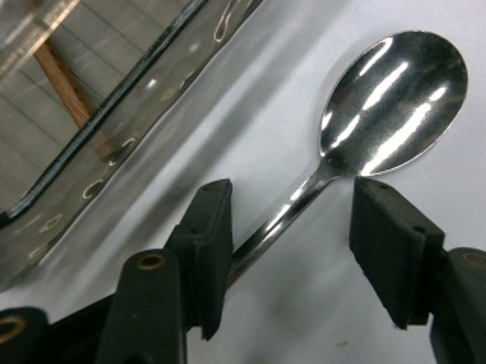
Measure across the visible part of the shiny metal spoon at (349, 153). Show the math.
Real size ≈ 8.2 cm
Opposite edges: (270, 247), (446, 41)
Size in the image = √((446 − 270)² + (247 − 41)²) = 271 px
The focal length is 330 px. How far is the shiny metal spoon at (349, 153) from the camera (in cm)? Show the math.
Distance from the camera = focal length × real size ÷ size in the image = 330 × 8.2 ÷ 271 = 10.0 cm
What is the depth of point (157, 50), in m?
0.079
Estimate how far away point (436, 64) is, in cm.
9.8
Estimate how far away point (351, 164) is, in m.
0.108
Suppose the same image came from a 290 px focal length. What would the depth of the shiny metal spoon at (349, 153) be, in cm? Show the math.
Distance from the camera = focal length × real size ÷ size in the image = 290 × 8.2 ÷ 271 = 8.8 cm
